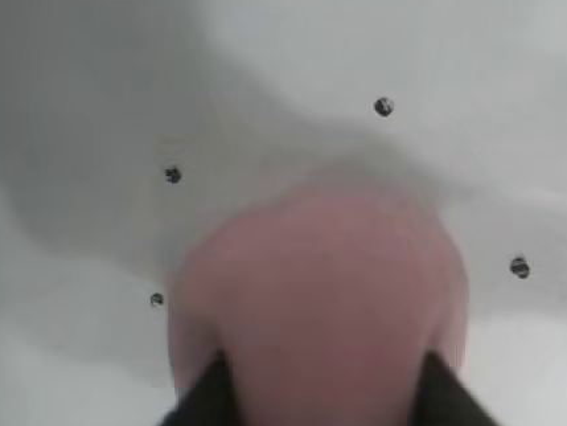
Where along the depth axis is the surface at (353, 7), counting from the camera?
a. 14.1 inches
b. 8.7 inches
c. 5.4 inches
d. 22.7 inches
c
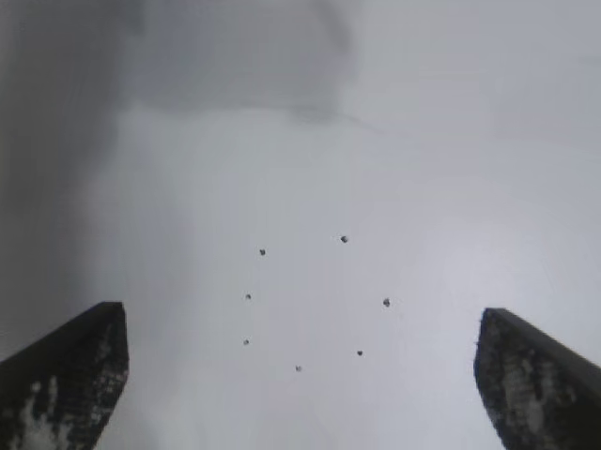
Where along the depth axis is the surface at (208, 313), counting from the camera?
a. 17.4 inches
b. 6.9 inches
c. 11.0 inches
c
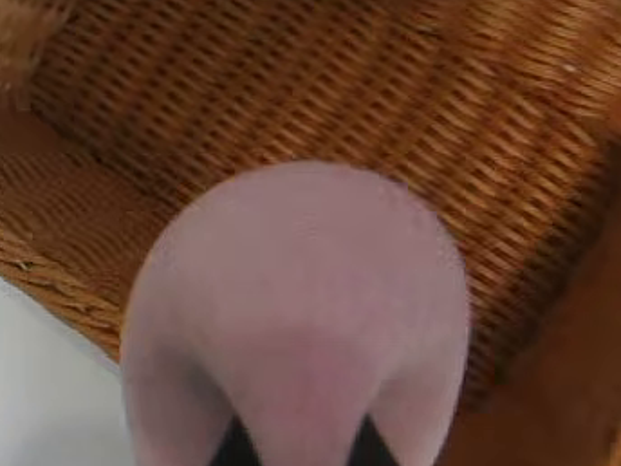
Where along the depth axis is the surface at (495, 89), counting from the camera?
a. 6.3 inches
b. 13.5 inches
b
